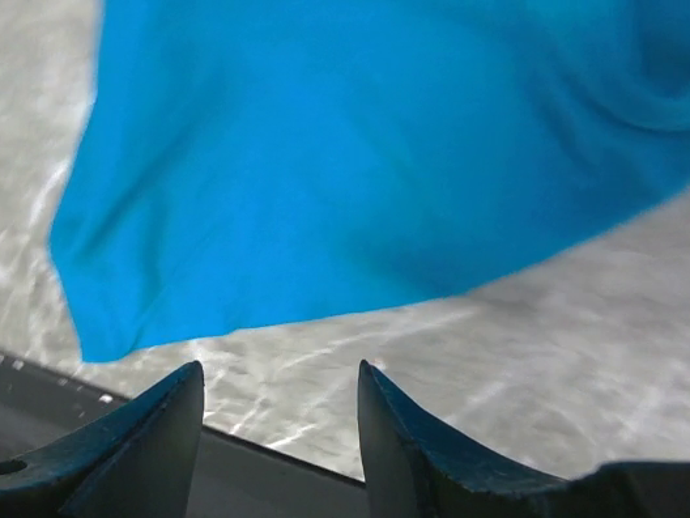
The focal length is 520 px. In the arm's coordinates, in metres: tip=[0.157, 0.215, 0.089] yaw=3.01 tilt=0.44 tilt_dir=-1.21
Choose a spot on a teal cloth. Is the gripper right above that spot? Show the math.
Teal cloth: at (290, 160)
Where the gripper would land: (326, 268)
Gap right in the image ≈ -0.015 m
Gap up in the image ≈ 0.044 m
Image right, in the arm's axes = (cos(yaw), sin(yaw)) = (cos(3.01), sin(3.01)) = (-0.991, 0.131)
Image up, in the arm's axes = (-sin(yaw), cos(yaw)) = (-0.131, -0.991)
Move = gap right × image right + gap up × image up = -0.015 × (-0.991, 0.131) + 0.044 × (-0.131, -0.991) = (0.009, -0.046) m
New position = tip + move = (0.157, 0.215) + (0.009, -0.046) = (0.166, 0.169) m
Length of the move = √(0.009² + (-0.046)²) = 0.047 m
Lined up (within 0.02 m)? 0.047 ≥ 0.02, so no
